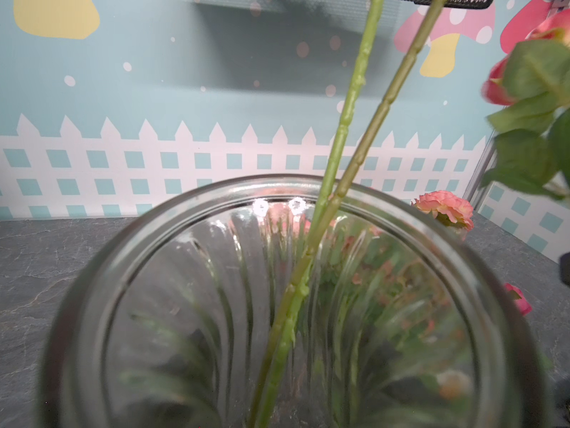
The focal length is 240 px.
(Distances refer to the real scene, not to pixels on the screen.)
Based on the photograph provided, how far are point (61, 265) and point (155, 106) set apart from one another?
0.269m

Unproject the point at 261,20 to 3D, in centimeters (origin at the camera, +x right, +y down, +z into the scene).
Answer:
(-3.9, -29.3, 37.9)

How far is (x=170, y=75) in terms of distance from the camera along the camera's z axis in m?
0.388

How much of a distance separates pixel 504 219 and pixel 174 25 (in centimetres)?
78.5

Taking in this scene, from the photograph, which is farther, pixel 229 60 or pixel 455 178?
pixel 455 178

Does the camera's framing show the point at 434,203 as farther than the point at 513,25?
No

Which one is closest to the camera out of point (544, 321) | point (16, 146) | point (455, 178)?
point (544, 321)

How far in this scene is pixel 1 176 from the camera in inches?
15.99

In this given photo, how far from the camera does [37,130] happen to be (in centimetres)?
38.6

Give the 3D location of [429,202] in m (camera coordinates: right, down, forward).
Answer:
(0.189, -0.014, 0.315)

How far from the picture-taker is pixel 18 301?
28.3 cm

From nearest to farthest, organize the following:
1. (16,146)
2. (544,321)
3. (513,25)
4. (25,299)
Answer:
(25,299) < (544,321) < (16,146) < (513,25)

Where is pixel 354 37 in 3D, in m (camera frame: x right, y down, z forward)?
(0.122, -0.292, 0.418)

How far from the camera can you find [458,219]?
31.2cm

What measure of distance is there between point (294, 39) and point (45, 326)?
1.650 feet

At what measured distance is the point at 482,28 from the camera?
456 mm

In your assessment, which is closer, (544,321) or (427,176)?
(544,321)

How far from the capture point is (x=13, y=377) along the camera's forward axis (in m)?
0.219

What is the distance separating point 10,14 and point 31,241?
30.3 centimetres

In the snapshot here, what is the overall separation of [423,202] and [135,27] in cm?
48.0

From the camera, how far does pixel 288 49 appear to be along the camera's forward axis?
15.98 inches

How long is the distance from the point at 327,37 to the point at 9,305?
0.571 m

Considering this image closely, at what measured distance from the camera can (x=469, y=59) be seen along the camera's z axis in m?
0.478
